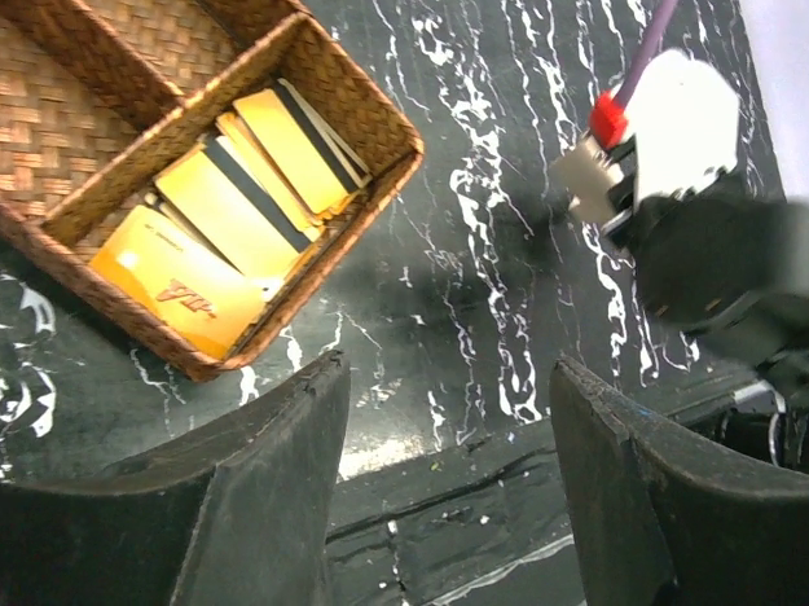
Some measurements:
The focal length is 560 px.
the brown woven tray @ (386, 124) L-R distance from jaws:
1.7 inches left
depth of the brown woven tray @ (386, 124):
14.2 inches
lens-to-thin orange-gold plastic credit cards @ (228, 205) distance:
13.5 inches
